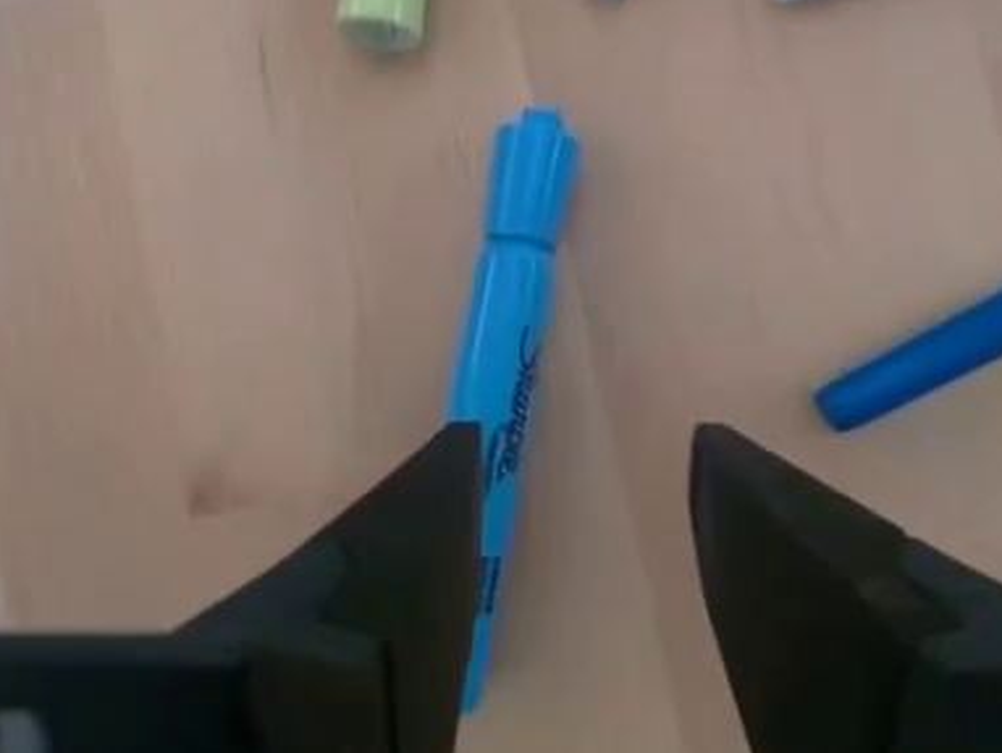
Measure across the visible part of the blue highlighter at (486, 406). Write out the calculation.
Real span ≈ 1.6 cm
Opposite edges: (449, 400), (527, 413)
Apparent span = sqrt((527 - 449)^2 + (413 - 400)^2) = 79 px
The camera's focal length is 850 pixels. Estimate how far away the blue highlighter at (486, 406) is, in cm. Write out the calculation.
Distance from the camera = focal length * real span / apparent span = 850 * 1.6 / 79 = 17.2 cm
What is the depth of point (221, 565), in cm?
18.7
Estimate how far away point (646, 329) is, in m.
0.18
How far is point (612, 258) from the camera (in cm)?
18.2
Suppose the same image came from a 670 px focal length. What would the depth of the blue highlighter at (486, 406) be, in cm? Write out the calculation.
Distance from the camera = focal length * real span / apparent span = 670 * 1.6 / 79 = 13.6 cm
